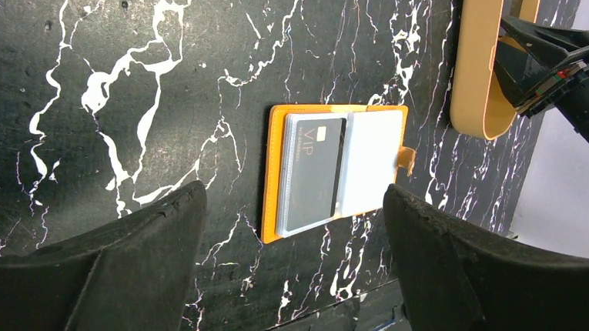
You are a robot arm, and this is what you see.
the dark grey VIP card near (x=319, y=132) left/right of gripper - right
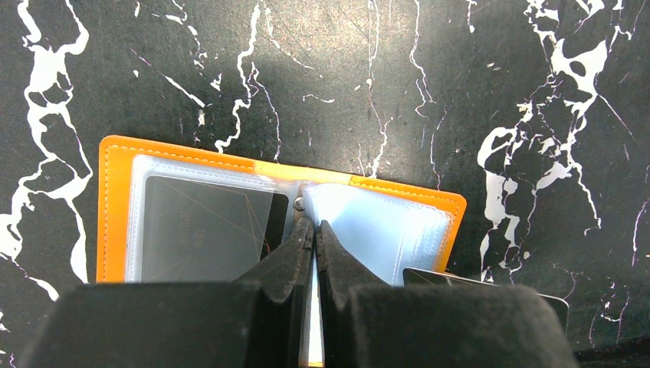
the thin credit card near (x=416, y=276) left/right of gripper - right
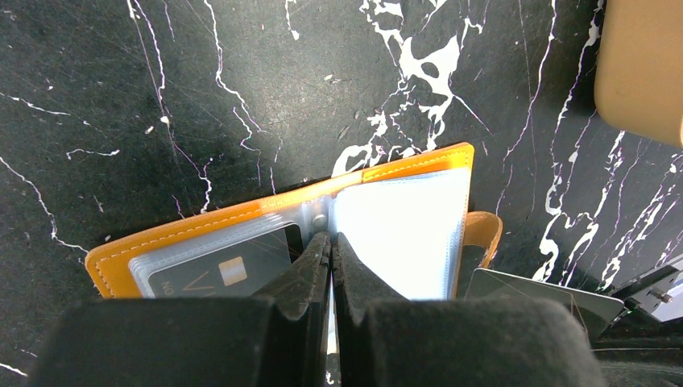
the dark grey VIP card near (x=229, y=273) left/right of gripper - left
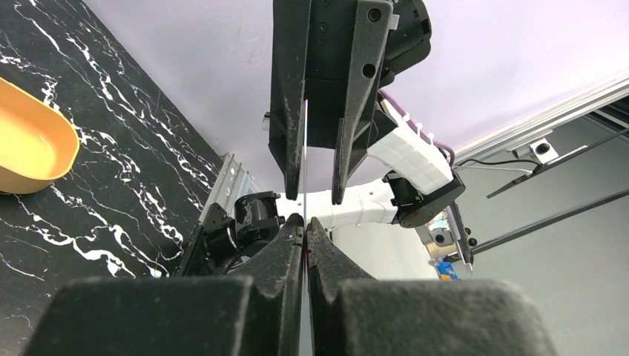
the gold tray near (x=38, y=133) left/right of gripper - left
